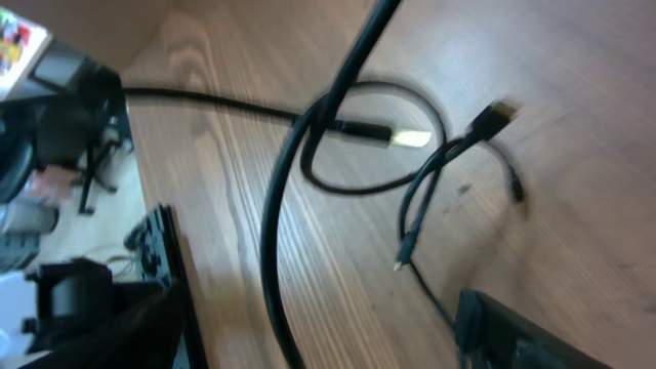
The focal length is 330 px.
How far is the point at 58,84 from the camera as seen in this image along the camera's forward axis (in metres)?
1.908

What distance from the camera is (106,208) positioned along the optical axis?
2.206m

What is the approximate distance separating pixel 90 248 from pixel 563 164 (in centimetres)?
264.4

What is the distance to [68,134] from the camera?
7.288 ft

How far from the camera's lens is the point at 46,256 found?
2.516 metres

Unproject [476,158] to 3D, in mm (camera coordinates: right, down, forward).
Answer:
(132, -22, 289)

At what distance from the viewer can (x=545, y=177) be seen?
0.258m

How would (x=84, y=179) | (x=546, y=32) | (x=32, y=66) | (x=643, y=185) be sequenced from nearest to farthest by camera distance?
(x=643, y=185) < (x=546, y=32) < (x=32, y=66) < (x=84, y=179)

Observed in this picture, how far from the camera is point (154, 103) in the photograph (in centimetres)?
61.2

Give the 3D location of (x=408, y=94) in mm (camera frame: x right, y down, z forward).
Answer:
(85, -90, 336)

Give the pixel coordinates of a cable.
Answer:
(273,255)

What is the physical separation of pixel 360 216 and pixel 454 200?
0.301 feet

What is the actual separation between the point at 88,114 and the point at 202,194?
7.374 ft

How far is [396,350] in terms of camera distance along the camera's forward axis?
0.287 m

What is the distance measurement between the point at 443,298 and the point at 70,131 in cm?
268.2

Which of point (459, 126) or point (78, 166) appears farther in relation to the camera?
point (78, 166)

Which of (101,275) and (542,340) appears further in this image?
(101,275)

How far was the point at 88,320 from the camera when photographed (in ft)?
1.046
